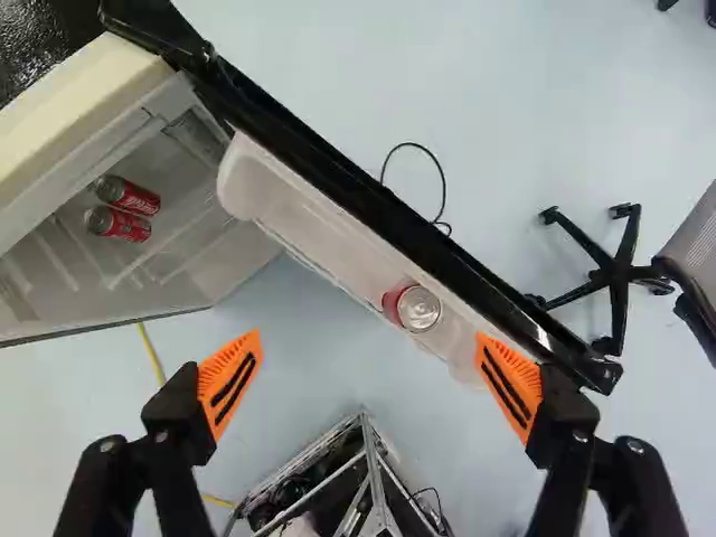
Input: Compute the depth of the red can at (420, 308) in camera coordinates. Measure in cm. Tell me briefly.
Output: 30 cm or so.
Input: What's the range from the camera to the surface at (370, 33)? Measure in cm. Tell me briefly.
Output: 106 cm from the camera.
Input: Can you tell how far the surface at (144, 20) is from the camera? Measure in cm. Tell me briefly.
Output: It's about 20 cm away.
